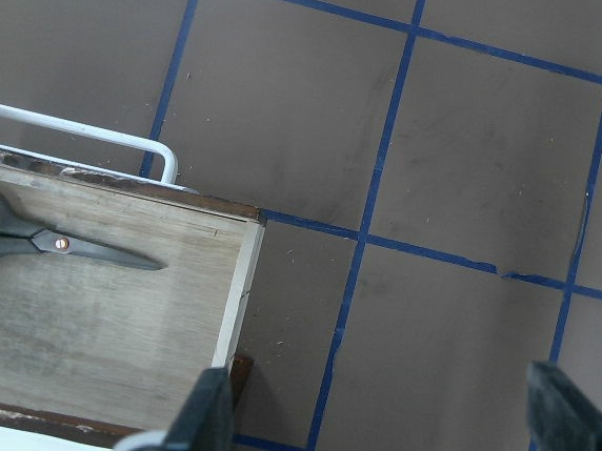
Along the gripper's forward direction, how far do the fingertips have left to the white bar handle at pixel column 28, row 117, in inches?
8.7 inches
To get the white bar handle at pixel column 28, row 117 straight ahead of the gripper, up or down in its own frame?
up
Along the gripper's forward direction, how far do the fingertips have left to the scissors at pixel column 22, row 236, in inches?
9.0 inches
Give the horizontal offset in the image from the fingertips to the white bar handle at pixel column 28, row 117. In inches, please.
left 9.9 inches
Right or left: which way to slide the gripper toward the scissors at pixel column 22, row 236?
left
